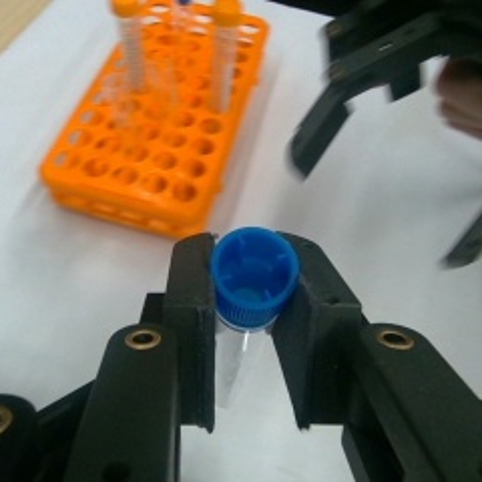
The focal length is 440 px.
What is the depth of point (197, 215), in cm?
30.3
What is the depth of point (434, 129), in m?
0.416
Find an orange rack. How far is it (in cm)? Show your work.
Location: (135, 159)
Edges: (88, 87), (233, 136)
Apparent span = sqrt((233 - 88)^2 + (136 - 87)^2) = 153 px
True span ≈ 12.5 cm
Distance = focal length * true span / apparent span = 440 * 12.5 / 153 = 35.9 cm
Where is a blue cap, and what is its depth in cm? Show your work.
Location: (254, 258)
Edges: (255, 227), (255, 328)
Apparent span = 328 - 227 = 101 px
True span ≈ 2.2 cm
Distance = focal length * true span / apparent span = 440 * 2.2 / 101 = 9.6 cm
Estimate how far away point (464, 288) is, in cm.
33.6
